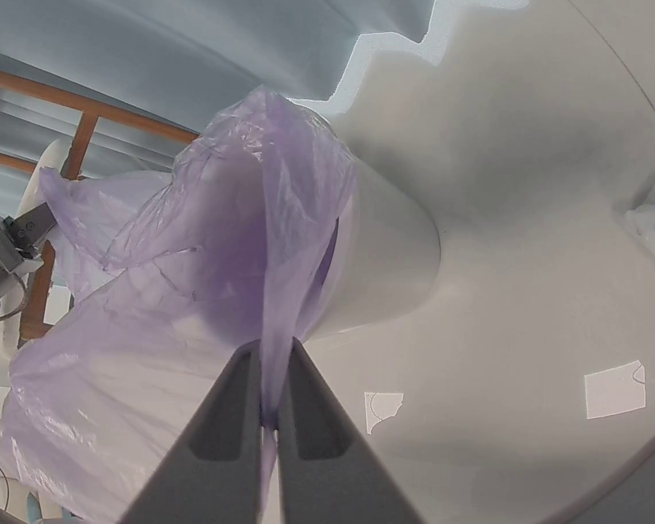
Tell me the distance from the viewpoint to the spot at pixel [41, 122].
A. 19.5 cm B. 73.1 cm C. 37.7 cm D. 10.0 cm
C
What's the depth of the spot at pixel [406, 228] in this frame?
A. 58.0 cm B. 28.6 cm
B
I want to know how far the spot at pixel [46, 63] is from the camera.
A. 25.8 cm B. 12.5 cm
A
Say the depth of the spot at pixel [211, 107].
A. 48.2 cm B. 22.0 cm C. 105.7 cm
A
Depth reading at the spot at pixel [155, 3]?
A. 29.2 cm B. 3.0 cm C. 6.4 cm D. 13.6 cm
A
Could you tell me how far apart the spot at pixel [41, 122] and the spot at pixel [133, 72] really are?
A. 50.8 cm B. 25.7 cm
B
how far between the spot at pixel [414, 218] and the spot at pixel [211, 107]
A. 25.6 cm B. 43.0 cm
B
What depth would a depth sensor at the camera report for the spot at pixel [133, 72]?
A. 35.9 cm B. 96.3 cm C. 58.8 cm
A
